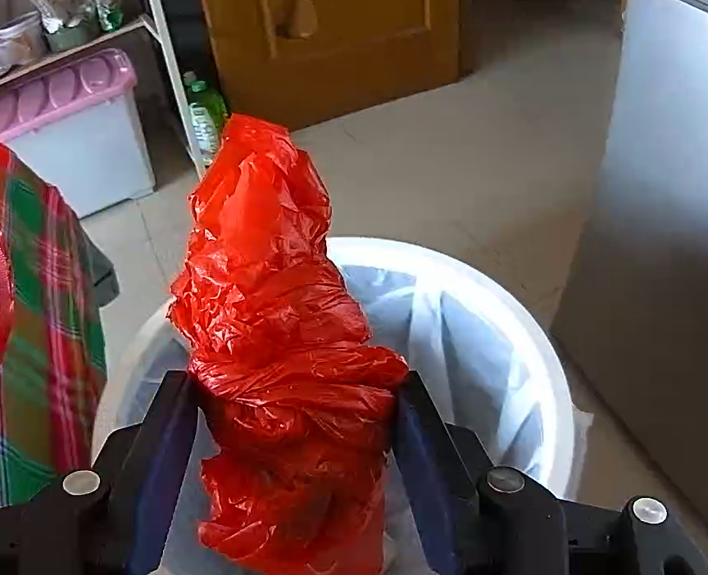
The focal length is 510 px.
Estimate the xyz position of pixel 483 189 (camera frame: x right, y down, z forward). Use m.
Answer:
(0.304, -0.222, 1.131)

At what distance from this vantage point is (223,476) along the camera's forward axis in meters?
0.108

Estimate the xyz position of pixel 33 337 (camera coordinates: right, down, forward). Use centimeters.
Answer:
(-20.8, 3.6, 28.1)

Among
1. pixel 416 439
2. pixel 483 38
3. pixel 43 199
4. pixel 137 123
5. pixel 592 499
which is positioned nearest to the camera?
pixel 416 439

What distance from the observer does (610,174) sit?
539mm

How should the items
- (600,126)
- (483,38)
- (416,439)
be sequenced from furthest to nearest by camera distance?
(483,38)
(600,126)
(416,439)

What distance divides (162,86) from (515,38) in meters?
1.412

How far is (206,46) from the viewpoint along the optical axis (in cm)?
111.5

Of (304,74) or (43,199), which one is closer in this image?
(43,199)

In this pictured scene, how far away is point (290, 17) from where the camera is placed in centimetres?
112.0

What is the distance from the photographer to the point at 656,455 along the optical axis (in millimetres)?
601

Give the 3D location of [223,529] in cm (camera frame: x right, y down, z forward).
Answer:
(-2.9, 5.7, 10.5)

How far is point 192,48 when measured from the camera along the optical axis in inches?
43.72

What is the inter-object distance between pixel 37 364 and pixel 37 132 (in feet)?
2.842

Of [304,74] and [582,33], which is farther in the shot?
[582,33]

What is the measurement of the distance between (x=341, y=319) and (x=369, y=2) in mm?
1324

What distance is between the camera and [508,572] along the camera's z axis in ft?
0.199

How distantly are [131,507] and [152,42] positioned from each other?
1466 mm

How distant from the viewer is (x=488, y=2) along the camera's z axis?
7.292ft

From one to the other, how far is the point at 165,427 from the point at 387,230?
972 mm

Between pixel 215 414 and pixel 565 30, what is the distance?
2404 mm

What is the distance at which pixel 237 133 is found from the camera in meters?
0.135
